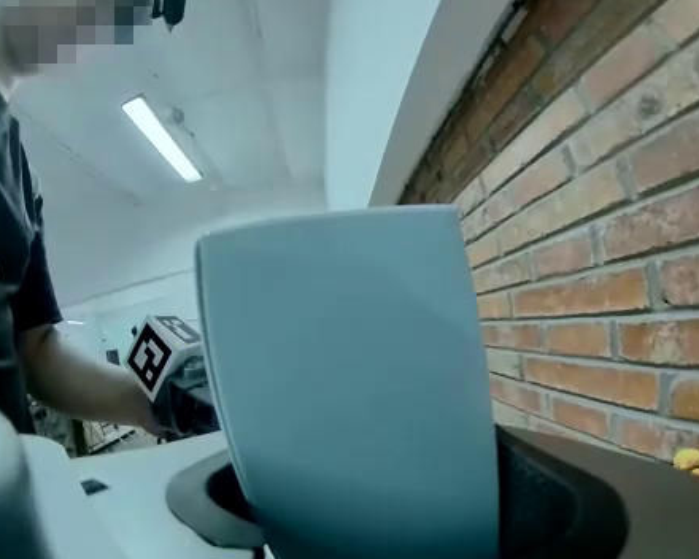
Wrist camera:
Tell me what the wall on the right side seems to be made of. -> Bricks and mortar
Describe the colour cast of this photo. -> Cool, bluish-green tint
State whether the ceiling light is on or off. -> On
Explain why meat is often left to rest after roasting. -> Resting lets the juices settle back through the meat, so it stays moister when cut.
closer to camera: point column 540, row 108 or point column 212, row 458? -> Point column 212, row 458
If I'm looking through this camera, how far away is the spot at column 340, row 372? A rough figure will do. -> 0.06 m
